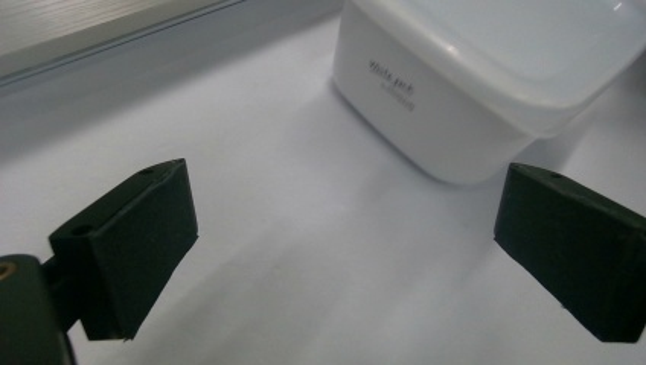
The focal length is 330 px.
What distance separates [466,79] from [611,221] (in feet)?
0.225

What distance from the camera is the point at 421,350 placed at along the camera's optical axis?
121 millimetres

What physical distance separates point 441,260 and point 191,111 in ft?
0.449

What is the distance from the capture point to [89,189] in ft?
0.443

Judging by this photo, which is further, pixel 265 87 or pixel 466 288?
pixel 265 87

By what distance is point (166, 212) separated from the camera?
80 mm

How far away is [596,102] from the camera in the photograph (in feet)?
0.718

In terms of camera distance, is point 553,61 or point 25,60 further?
point 25,60

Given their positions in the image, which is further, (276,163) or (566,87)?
(276,163)

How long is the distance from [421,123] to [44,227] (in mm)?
157

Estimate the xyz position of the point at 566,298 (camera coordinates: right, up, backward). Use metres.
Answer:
(0.055, -0.026, -0.074)

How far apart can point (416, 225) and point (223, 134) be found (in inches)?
3.95

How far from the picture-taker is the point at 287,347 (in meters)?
0.115

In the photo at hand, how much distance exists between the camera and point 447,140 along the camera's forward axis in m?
0.142

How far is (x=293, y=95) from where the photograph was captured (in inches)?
7.10

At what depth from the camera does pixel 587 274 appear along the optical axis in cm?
6.9

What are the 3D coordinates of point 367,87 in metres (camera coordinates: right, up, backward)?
(0.022, 0.046, -0.159)

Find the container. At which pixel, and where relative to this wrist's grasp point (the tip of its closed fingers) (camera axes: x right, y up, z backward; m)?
(473, 84), offset (0.043, 0.037, -0.004)
